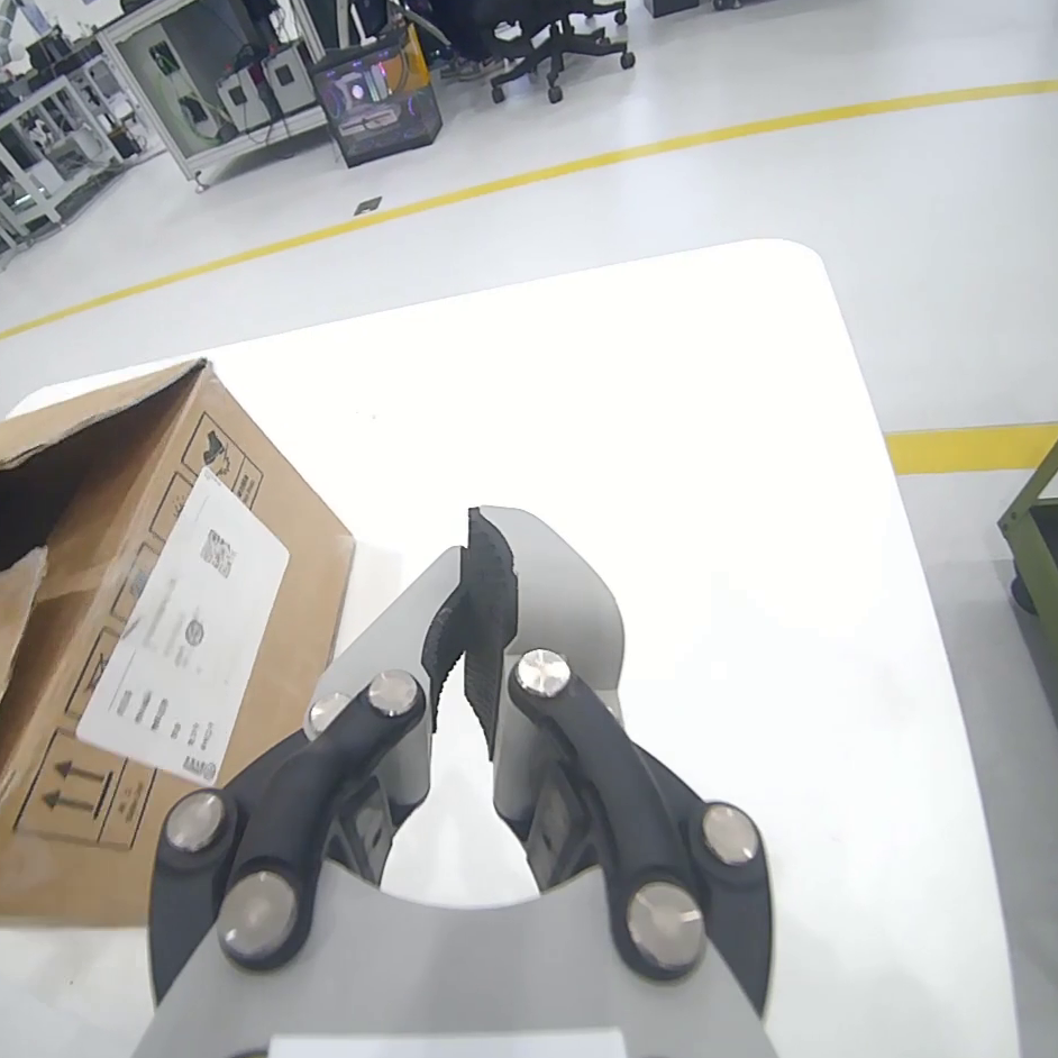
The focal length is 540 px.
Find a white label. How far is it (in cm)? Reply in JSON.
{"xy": [167, 696], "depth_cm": 22.0}
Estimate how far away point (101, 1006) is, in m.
0.262
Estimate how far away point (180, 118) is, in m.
2.847
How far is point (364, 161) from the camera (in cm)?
253.6
